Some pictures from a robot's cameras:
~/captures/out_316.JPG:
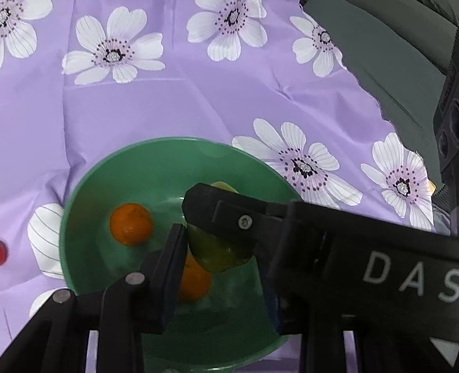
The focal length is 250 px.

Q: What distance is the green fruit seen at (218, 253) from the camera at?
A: approx. 110 millimetres
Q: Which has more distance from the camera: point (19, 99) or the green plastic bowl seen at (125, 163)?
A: point (19, 99)
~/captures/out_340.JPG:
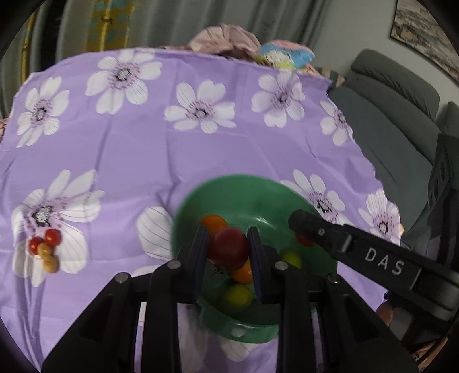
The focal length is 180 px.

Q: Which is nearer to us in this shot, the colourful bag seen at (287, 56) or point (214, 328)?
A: point (214, 328)
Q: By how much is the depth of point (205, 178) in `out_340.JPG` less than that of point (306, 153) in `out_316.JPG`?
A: 108 millimetres
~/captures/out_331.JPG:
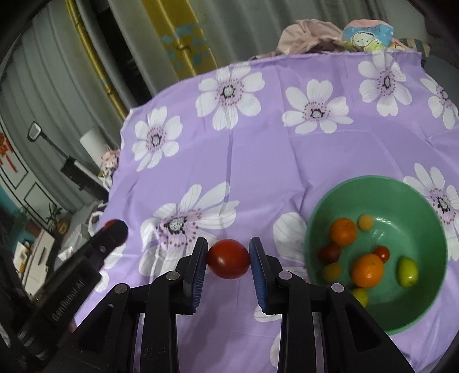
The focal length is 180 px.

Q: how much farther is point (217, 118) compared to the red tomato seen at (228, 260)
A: approx. 435 millimetres
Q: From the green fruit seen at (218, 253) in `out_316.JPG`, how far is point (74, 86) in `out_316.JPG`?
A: approx. 415 millimetres
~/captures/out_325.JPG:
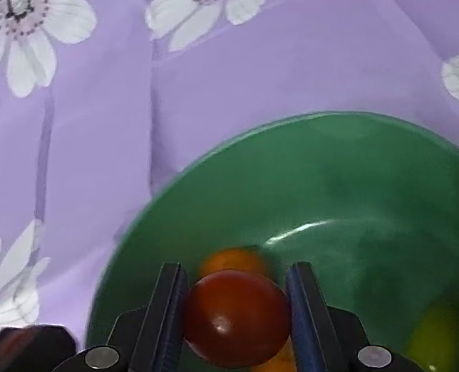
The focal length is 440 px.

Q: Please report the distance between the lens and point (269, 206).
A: approx. 257 millimetres
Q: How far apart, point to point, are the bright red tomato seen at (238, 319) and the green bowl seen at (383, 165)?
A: approx. 137 millimetres
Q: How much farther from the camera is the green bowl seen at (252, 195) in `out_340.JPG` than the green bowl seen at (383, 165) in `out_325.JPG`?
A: 55 millimetres
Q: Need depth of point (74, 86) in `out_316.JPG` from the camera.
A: approx. 353 millimetres
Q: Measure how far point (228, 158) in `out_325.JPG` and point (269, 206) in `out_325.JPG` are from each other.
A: approx. 39 millimetres
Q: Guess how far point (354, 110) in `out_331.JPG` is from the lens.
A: approx. 425 millimetres
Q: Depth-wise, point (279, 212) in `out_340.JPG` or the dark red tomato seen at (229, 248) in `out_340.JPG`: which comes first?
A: the dark red tomato seen at (229, 248) in `out_340.JPG`
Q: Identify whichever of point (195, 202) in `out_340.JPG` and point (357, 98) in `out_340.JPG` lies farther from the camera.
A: point (357, 98) in `out_340.JPG`
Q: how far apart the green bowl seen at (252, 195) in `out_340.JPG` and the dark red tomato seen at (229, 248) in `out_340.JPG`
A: approx. 165 millimetres
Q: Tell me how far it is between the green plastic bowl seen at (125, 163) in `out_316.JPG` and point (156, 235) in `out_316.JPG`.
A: approx. 76 millimetres
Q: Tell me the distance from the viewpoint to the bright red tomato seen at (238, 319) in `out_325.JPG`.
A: approx. 108 millimetres
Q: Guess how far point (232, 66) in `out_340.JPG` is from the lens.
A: approx. 477 millimetres
